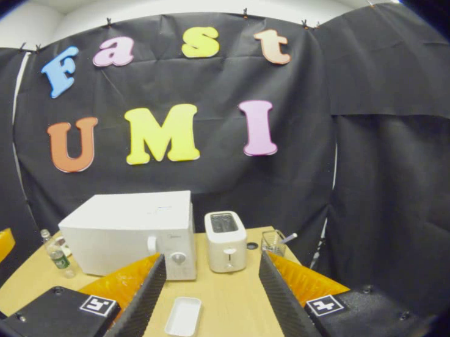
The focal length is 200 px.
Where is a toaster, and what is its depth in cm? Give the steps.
Pixel: (225, 241)
Opposite edges: (207, 243), (246, 239)
Size in the image = √((246 − 207)² + (243 − 239)²) = 39 px
Actual size ≈ 11.4 cm
Distance = focal length × actual size ÷ size in the image = 200 × 11.4 ÷ 39 = 58.5 cm
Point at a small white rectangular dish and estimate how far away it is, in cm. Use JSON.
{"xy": [183, 317], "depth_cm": 38.3}
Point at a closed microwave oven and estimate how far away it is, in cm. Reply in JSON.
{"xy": [127, 231], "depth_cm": 46.2}
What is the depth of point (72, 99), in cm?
75.2
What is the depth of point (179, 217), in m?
0.521
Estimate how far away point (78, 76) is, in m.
0.734
